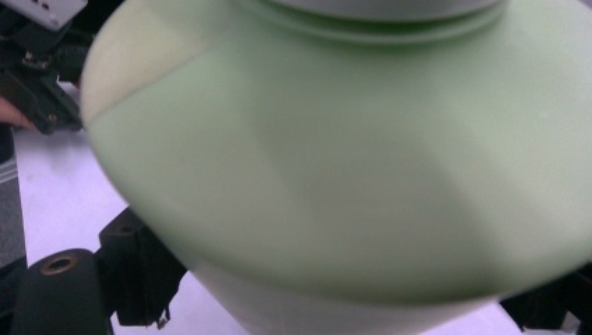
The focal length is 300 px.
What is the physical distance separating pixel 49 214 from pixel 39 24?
0.523 feet

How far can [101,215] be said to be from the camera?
26.2cm

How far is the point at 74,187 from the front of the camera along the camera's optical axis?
0.281 m

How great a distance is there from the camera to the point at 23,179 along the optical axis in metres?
0.287

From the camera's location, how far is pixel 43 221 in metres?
0.260

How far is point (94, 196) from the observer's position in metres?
0.275

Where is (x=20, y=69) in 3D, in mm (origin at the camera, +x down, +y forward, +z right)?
(-84, 260, -237)

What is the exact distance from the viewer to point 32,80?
0.263 meters

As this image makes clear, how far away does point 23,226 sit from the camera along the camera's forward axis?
25.9cm

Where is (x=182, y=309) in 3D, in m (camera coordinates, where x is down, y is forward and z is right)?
(0.102, 0.217, -0.081)

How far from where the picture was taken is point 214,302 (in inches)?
8.63

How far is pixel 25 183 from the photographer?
28.4 cm

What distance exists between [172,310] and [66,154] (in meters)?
0.206

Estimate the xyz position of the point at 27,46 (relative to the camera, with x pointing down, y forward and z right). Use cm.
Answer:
(-10.2, 25.5, -22.7)

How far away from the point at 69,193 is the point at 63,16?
0.153 metres
